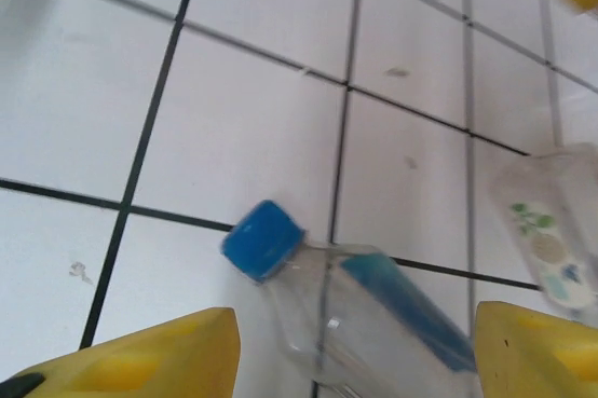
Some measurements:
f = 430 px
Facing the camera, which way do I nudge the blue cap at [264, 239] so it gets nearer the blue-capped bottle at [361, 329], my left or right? left
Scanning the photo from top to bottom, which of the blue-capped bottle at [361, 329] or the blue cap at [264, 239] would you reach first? the blue cap
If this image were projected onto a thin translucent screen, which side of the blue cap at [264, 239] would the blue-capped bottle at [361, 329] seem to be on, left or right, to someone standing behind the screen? left
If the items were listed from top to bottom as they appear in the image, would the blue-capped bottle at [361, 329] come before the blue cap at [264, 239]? no
